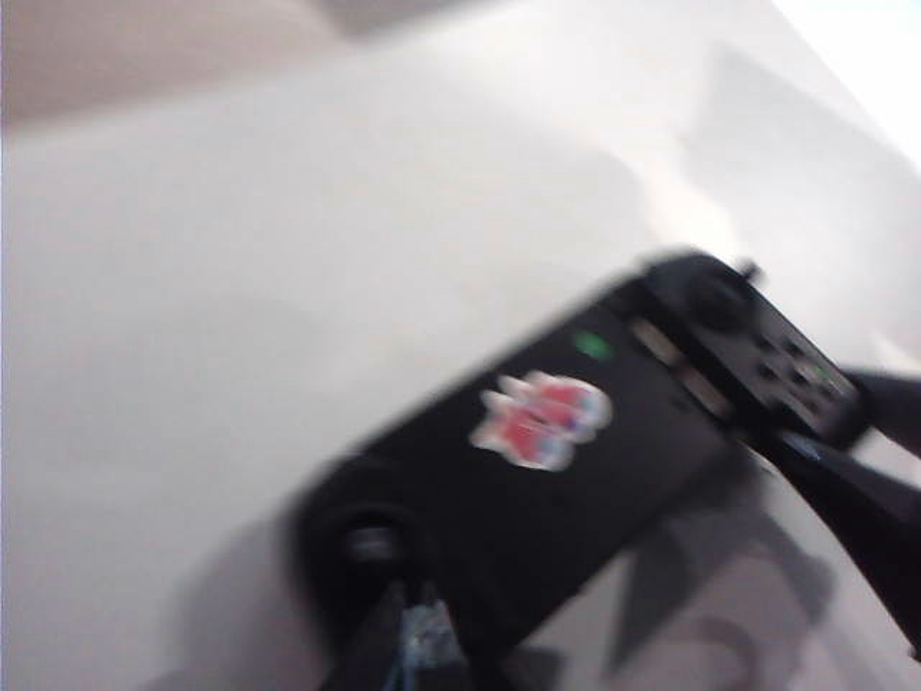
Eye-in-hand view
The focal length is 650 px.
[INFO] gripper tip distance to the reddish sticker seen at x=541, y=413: 14.8 cm
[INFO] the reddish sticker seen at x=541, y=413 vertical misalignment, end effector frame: 5.7 cm down
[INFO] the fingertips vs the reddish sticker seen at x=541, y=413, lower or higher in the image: lower
